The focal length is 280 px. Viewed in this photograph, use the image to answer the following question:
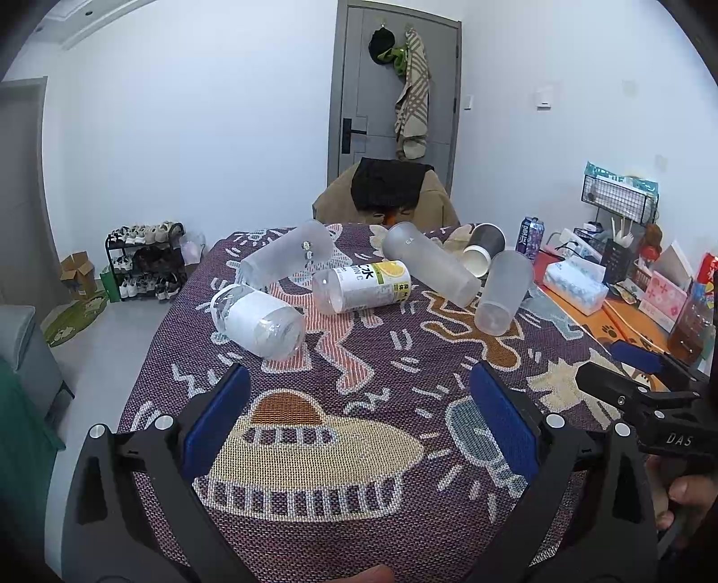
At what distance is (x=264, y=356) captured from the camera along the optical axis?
0.937 feet

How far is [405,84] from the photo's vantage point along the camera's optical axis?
1.45 meters

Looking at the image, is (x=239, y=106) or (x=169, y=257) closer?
(x=239, y=106)

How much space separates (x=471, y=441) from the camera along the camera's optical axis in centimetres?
21.6

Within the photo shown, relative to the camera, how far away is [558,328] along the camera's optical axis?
37.1 centimetres

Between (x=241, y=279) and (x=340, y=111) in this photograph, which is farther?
(x=340, y=111)

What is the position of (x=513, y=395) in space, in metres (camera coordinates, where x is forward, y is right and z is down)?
(0.081, 0.055, 0.038)

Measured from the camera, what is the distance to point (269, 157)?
61.39 inches

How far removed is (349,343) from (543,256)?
654 mm

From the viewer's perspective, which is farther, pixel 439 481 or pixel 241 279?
pixel 241 279

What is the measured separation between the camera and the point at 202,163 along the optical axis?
4.798 feet

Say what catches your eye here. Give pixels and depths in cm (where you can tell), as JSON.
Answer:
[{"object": "patterned tablecloth", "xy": [359, 431], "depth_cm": 22.6}, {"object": "frosted cup", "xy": [503, 292], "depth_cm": 36.0}, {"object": "lemon-label bottle", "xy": [364, 287], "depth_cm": 36.4}, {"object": "clear bottle", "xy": [258, 321]}, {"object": "dark paper cup", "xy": [485, 247], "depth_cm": 50.4}, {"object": "chair", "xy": [338, 203], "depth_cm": 111.9}]

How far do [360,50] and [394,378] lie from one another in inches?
74.57

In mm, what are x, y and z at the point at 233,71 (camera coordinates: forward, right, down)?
(1201, -792, -1355)

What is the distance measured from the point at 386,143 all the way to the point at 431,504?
1863mm

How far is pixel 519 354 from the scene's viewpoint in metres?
0.32

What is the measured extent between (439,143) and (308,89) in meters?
0.96

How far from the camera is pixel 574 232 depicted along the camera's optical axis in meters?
0.72
